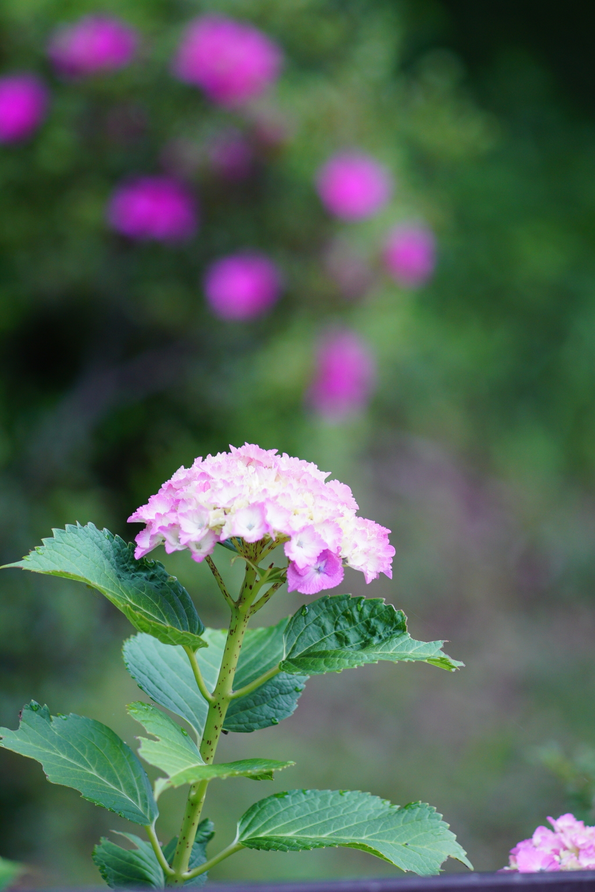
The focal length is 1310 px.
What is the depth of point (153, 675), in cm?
80.8
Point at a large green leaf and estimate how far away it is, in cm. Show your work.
Location: (352, 827)
Opposite edges: (243, 814), (461, 846)
Apparent size = √((461 - 243)² + (846 - 814)²) = 220 px
Real size ≈ 12.6 cm
Depth = focal length × real size / apparent size = 1310 × 12.6 / 220 = 75.0 cm
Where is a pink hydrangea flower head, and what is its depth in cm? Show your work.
Location: (265, 516)
Opposite edges: (153, 495), (394, 549)
Apparent size = √((394 - 153)² + (549 - 495)²) = 247 px
Real size ≈ 14.4 cm
Depth = focal length × real size / apparent size = 1310 × 14.4 / 247 = 76.4 cm
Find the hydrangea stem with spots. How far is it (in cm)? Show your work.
Location: (217, 713)
Opposite edges: (176, 884), (254, 547)
Apparent size = √((254 - 176)² + (884 - 547)²) = 346 px
Real size ≈ 20.4 cm
Depth = focal length × real size / apparent size = 1310 × 20.4 / 346 = 77.2 cm
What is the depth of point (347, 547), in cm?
76.7
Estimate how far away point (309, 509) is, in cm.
76.1
